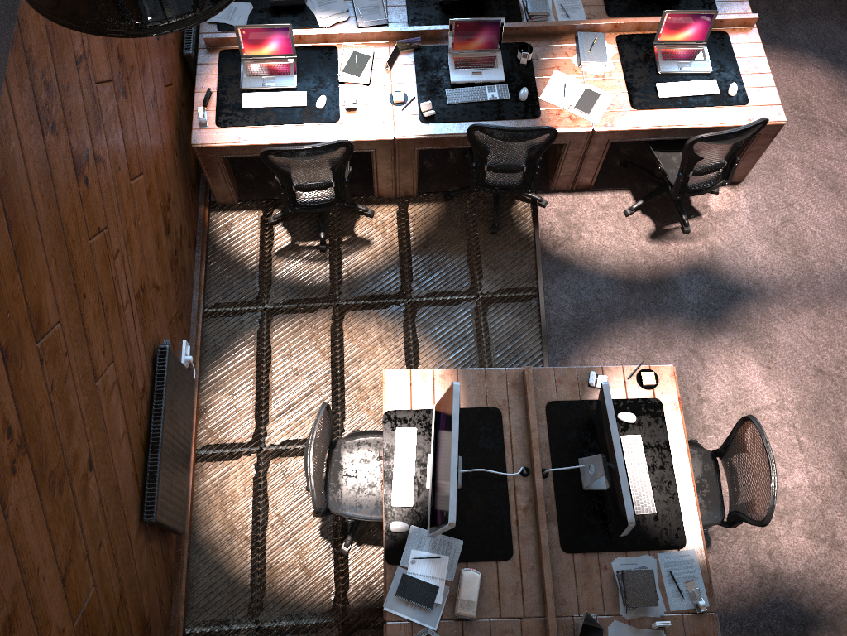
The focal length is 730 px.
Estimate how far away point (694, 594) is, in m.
3.802
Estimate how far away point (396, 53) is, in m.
5.200
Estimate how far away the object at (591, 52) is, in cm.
528.6
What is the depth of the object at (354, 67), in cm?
519.8
